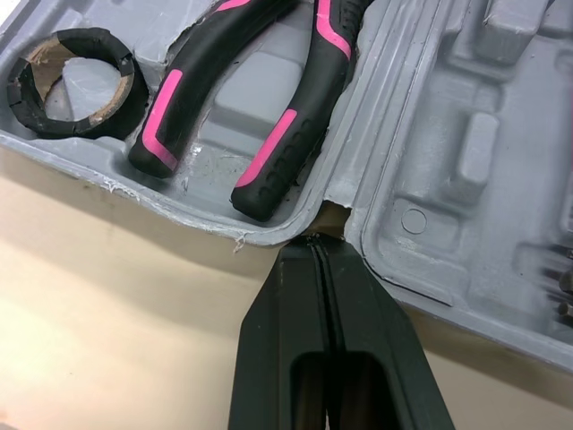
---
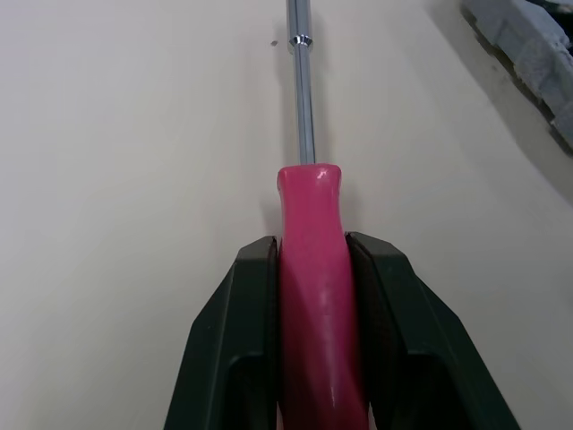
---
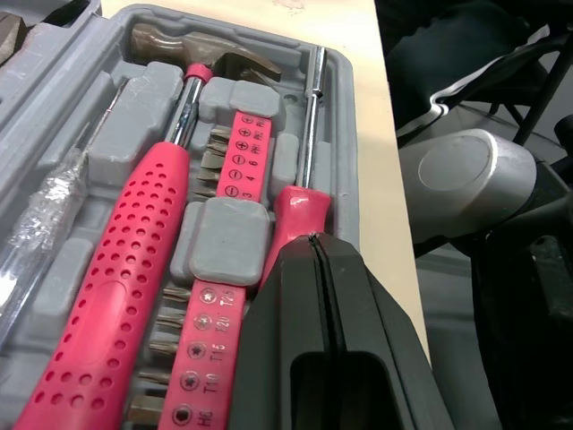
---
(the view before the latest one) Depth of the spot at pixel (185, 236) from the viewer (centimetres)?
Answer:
Depth: 11.0 centimetres.
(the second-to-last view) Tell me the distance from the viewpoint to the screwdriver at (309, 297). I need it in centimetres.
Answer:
Roughly 7.6 centimetres from the viewpoint.
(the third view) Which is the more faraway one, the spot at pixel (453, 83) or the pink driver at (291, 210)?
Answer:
The spot at pixel (453, 83) is farther.
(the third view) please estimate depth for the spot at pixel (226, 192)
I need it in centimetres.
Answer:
About 12.1 centimetres from the camera.
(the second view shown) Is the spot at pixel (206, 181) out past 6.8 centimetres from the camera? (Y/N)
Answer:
Y
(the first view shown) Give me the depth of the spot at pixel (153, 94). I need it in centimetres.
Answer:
12.0 centimetres or so.
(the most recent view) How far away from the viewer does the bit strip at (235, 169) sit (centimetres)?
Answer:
It's about 12.7 centimetres away.
